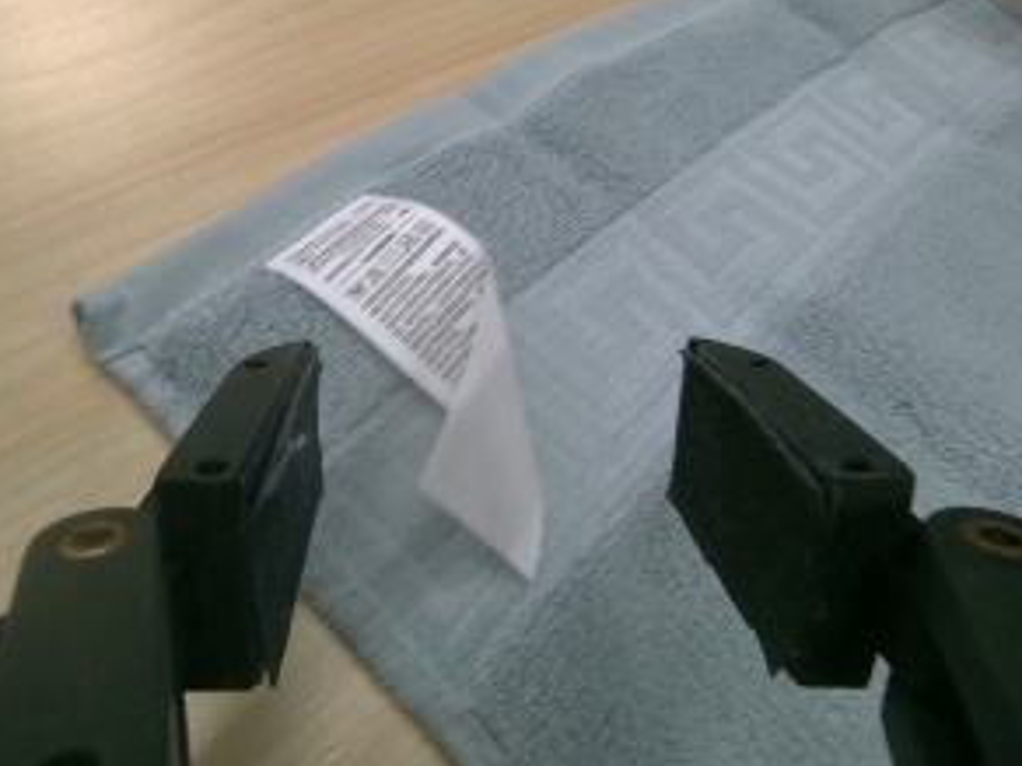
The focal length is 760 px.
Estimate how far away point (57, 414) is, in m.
0.14
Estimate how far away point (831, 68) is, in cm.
25.2
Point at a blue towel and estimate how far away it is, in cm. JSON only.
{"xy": [810, 166], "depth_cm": 22.1}
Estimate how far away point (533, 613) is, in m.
0.14
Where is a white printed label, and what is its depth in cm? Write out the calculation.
Position in the image: (393, 267)
Opposite edges: (343, 208), (541, 496)
Apparent size = sqrt((541 - 343)^2 + (496 - 208)^2) = 349 px
Actual size ≈ 7.7 cm
Distance = focal length * actual size / apparent size = 760 * 7.7 / 349 = 16.8 cm
